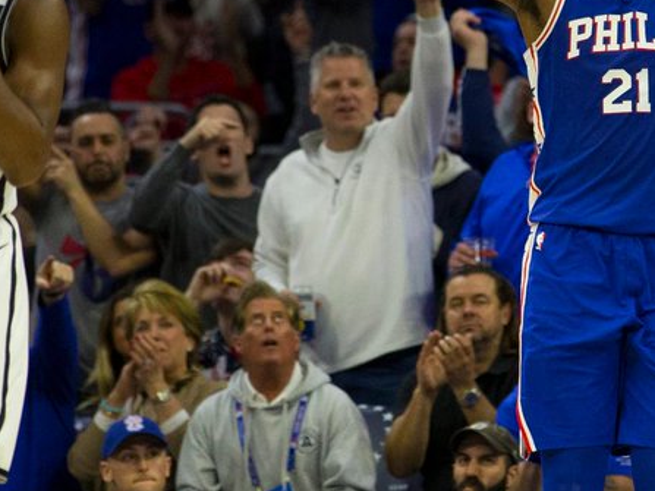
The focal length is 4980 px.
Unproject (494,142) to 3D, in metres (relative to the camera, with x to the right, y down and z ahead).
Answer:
(0.75, -0.46, 22.29)

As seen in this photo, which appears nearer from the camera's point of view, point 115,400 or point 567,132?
point 567,132

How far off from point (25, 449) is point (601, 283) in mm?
8145

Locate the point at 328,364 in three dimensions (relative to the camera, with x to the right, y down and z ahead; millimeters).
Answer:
(6, 513, 21548)

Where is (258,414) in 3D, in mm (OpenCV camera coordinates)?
(-280, 685, 20249)

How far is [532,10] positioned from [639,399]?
3.83 feet

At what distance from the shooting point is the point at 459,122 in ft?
76.3

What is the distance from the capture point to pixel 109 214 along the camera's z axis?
22.6 m

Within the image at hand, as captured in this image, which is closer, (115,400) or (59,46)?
(59,46)

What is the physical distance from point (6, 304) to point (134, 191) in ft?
34.3

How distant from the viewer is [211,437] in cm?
2050

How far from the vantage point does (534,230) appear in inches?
546

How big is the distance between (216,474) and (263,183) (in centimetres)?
338

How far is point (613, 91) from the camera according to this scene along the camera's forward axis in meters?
13.5

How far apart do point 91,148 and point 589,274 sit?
9.44 metres

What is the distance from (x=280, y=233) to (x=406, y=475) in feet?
6.77

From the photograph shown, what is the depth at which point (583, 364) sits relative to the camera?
44.1 feet

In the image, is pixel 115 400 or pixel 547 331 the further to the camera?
pixel 115 400

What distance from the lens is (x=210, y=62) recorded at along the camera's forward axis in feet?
87.1

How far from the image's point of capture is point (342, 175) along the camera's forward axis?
70.3ft

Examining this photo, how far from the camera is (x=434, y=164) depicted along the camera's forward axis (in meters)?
22.0
